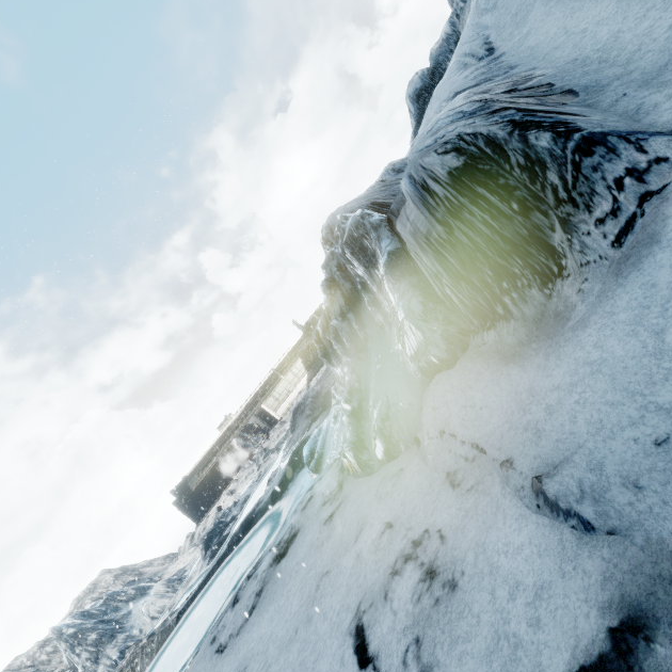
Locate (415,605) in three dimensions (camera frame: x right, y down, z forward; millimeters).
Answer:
(845, 2869, 3639)

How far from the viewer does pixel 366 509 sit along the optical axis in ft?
22.1

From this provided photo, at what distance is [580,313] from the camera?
12.3 ft

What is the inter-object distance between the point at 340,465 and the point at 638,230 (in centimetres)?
826

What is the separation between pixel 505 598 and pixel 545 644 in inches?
21.0

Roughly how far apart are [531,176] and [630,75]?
5.02 ft

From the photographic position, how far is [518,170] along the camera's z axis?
397 centimetres

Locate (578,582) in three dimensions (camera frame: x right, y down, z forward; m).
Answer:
(1.77, 1.81, 2.51)

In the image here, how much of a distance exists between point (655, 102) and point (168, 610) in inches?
1118

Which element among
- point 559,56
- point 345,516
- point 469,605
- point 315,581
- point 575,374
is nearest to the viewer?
point 469,605

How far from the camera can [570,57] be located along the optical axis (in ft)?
16.3

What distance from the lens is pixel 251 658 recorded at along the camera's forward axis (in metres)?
6.58

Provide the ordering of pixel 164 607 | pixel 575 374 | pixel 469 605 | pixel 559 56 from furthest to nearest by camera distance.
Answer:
pixel 164 607 → pixel 559 56 → pixel 575 374 → pixel 469 605

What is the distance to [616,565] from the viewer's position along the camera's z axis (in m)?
2.34

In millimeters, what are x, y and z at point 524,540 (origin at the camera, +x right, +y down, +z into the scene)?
(1750, 1902, 3187)

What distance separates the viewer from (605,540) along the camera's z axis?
2.53 m

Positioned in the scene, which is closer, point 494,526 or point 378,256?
point 494,526

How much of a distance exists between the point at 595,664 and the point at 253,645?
7271mm

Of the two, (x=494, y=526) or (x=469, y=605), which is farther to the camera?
(x=494, y=526)

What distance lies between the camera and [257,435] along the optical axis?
47.3 m

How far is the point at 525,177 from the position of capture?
13.0ft

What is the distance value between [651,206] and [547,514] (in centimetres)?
297

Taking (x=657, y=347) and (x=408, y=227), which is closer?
(x=657, y=347)
